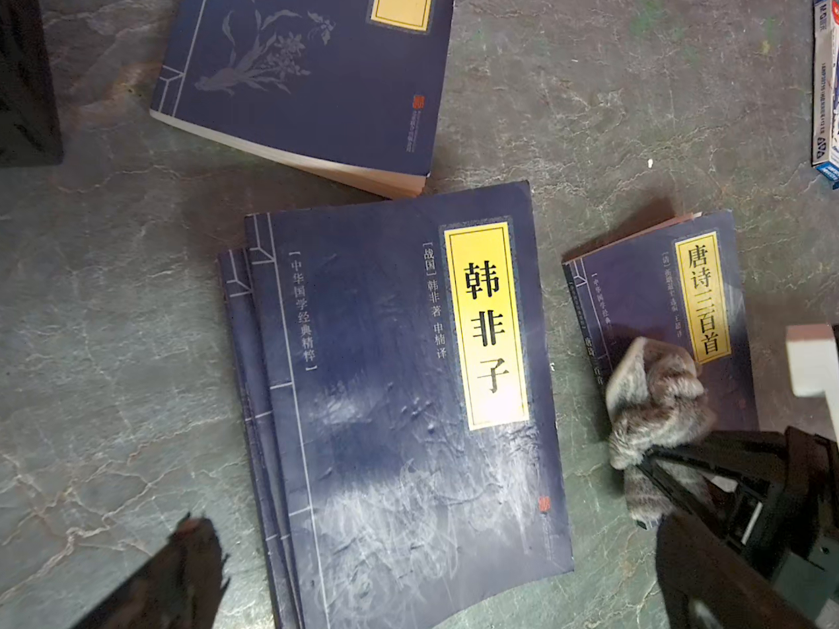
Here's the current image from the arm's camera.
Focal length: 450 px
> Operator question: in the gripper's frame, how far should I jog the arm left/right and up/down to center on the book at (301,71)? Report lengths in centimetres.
left: 7.0 cm, then up: 7.6 cm
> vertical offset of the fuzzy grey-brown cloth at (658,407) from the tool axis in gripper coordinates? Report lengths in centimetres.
down: 10.3 cm
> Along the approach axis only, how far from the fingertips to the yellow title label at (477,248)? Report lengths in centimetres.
13.1 cm
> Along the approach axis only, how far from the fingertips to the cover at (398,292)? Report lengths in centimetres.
11.9 cm
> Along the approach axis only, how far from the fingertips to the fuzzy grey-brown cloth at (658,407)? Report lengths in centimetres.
15.5 cm
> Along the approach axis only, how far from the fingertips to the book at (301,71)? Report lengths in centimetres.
18.4 cm
